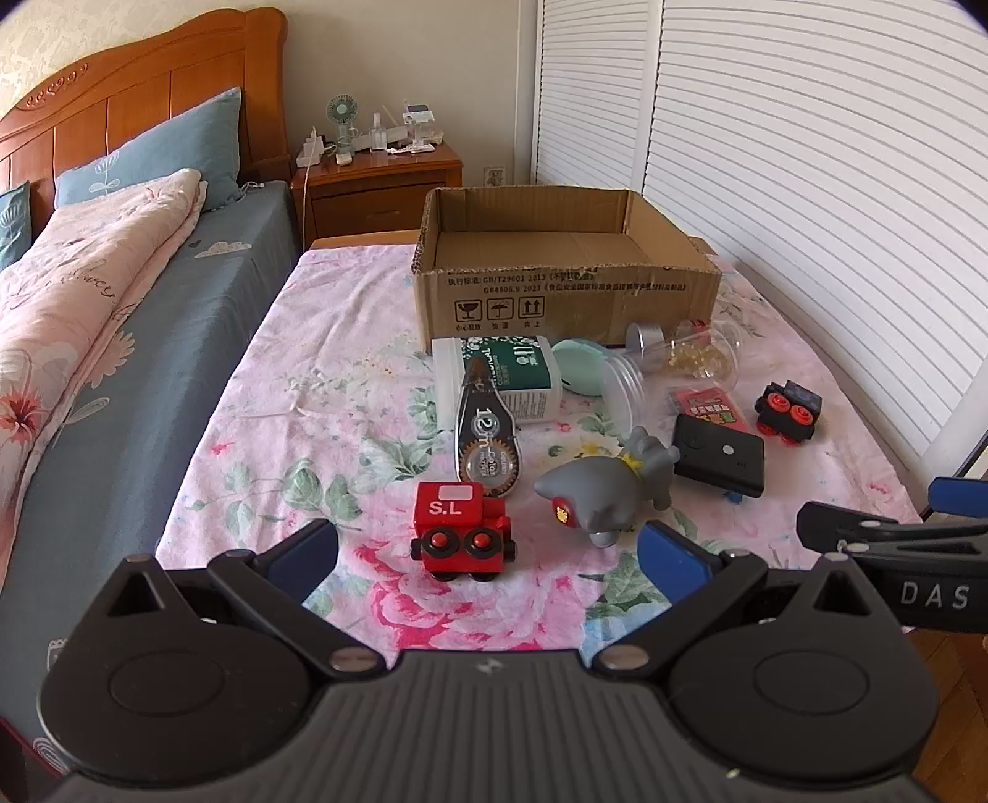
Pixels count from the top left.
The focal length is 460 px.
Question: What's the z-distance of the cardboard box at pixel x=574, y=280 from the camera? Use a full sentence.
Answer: The estimated depth of the cardboard box at pixel x=574, y=280 from the camera is 33.3 centimeters.

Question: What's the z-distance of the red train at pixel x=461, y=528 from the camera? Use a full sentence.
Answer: The estimated depth of the red train at pixel x=461, y=528 from the camera is 22.6 centimeters.

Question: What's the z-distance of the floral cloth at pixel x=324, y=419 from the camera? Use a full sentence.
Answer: The estimated depth of the floral cloth at pixel x=324, y=419 from the camera is 32.3 centimeters.

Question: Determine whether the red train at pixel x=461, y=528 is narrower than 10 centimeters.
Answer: yes

